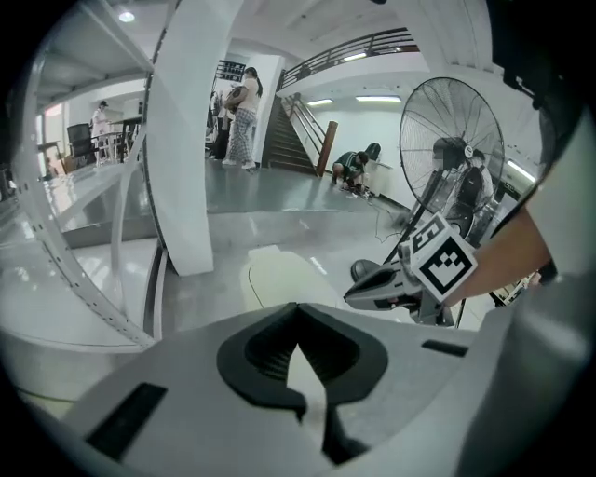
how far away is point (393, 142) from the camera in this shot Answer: Point (393, 142) sits about 264.2 cm away.
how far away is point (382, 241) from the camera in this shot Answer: Point (382, 241) sits about 182.4 cm away.
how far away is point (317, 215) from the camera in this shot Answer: Point (317, 215) sits about 119.2 cm away.
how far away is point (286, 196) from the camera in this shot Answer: Point (286, 196) sits about 130.4 cm away.
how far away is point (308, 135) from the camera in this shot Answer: Point (308, 135) sits about 347.6 cm away.
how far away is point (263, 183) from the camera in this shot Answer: Point (263, 183) sits about 150.4 cm away.
